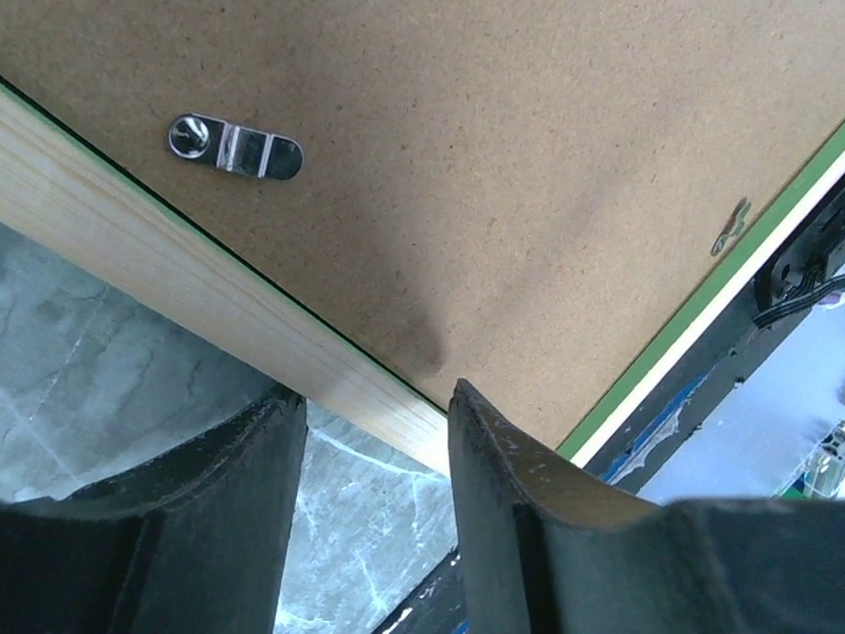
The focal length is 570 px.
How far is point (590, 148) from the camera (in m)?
0.149
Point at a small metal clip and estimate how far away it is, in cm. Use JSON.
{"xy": [242, 151], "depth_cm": 9.5}
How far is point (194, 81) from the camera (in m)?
0.088
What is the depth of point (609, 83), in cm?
14.0
